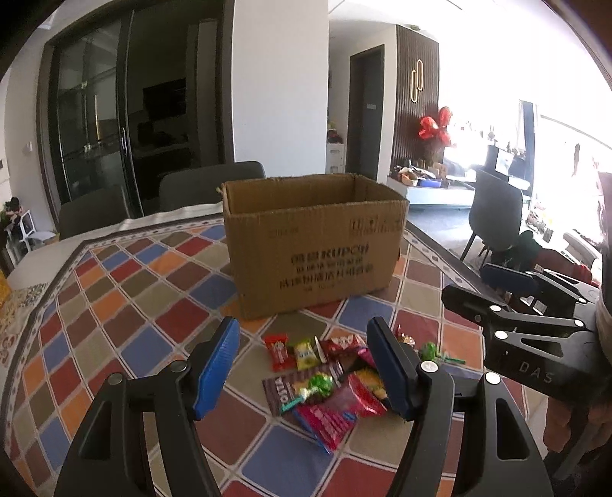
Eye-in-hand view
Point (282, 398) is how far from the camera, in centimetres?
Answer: ~21.1 centimetres
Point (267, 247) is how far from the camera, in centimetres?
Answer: ~25.2 centimetres
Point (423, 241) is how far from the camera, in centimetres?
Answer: ~49.9 centimetres
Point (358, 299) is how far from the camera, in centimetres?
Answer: ~34.7 centimetres
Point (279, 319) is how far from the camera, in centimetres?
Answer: ~31.4 centimetres
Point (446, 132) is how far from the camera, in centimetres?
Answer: ~205.4 centimetres
